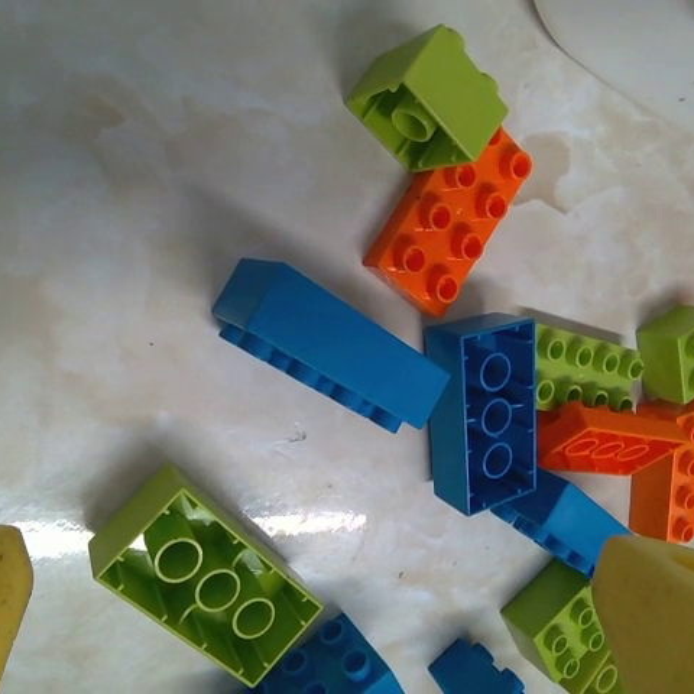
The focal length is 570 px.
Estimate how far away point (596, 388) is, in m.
0.23
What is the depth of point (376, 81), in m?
0.16
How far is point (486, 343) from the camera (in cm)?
19.0
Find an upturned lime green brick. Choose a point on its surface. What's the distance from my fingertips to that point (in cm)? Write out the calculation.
Where the fingertips would meet: at (313, 559), depth: about 9.4 cm
Upturned lime green brick: at (203, 571), depth: about 15.7 cm
Ahead = object depth - fingertip depth = 15.7 - 9.4 = 6.3 cm
Right of the fingertips: about -3.0 cm
Down from the fingertips: about 2.7 cm
Total distance = sqrt(ahead^2 + right^2 + down^2) = sqrt(6.3^2 + (-3.0)^2 + 2.7^2) = 7.5 cm
